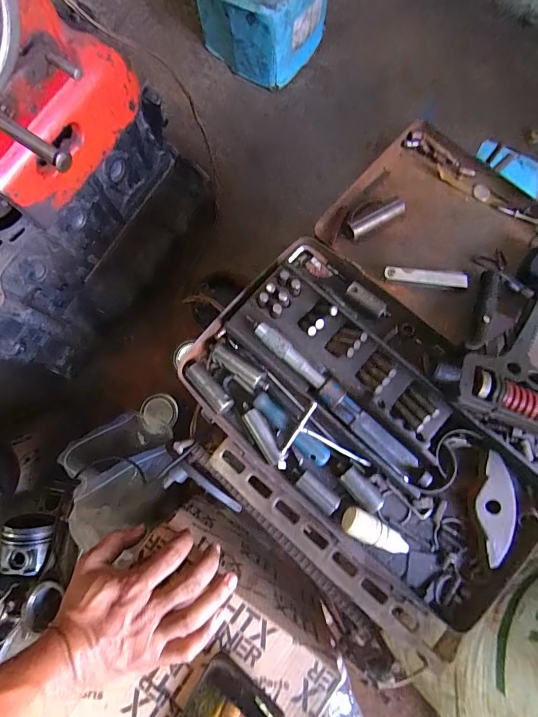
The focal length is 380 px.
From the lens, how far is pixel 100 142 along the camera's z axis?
539mm

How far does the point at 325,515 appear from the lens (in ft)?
1.20

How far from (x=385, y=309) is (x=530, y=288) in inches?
6.37

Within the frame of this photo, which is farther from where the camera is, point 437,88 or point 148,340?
point 437,88

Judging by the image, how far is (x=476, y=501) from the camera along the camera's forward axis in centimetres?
35.6

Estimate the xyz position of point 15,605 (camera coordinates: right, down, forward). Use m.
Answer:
(-0.418, 0.407, 0.631)

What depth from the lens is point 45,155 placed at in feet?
1.14

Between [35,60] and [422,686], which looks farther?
[422,686]

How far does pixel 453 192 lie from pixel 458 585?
1.355ft

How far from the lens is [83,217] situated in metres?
0.63

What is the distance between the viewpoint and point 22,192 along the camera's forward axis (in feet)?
1.60

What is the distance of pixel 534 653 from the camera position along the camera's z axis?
0.45 m

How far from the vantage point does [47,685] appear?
286 mm

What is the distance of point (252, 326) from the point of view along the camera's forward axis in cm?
37.4

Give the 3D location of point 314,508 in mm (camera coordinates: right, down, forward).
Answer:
(43, 141, 361)

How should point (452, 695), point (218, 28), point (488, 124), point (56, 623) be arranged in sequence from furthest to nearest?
point (488, 124)
point (218, 28)
point (452, 695)
point (56, 623)

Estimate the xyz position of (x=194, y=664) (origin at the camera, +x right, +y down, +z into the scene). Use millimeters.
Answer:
(-68, 281, 353)

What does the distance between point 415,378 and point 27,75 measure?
50.1cm

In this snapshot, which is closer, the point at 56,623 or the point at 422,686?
the point at 56,623

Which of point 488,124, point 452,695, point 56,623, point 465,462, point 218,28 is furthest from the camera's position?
point 488,124

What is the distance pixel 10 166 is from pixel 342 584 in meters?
0.60

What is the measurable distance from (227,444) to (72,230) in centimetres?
46.5
